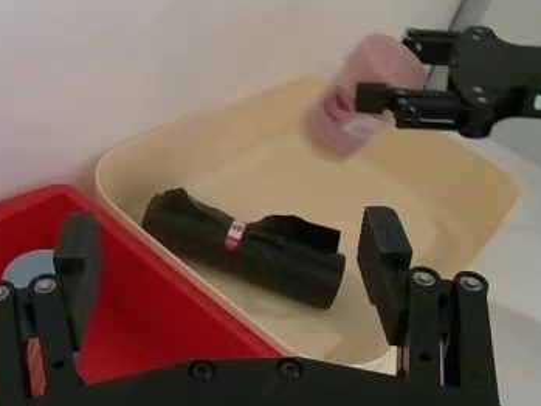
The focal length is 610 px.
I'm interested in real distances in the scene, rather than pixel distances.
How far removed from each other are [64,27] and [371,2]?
0.445m

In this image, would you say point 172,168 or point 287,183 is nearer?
point 172,168

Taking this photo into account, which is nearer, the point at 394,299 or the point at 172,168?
the point at 394,299

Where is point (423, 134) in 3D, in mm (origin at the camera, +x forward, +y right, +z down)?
(684, 166, -76)

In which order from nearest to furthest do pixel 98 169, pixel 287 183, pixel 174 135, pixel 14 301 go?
pixel 14 301, pixel 98 169, pixel 174 135, pixel 287 183

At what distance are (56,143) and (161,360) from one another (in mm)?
172

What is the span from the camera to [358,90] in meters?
0.369

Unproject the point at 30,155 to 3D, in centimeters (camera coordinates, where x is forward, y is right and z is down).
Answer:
(40.9, -16.7, -3.3)

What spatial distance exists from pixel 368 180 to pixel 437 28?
14.76 inches

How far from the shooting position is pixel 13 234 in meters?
0.407

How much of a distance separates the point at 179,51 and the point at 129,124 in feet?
0.233

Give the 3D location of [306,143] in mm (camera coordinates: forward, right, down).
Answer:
(745, 42, -73)

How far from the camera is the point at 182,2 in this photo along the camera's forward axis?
451 mm

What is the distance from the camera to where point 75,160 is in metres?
0.451

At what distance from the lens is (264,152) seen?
26.98 inches

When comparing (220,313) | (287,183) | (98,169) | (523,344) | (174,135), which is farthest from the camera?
(287,183)

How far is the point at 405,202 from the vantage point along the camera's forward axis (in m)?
0.713

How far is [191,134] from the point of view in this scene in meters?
0.560

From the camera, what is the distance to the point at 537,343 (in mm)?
605

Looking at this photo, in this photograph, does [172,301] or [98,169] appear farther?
[98,169]

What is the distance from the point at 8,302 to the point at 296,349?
0.372 metres

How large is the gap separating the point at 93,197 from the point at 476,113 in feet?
0.972

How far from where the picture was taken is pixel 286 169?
2.290ft
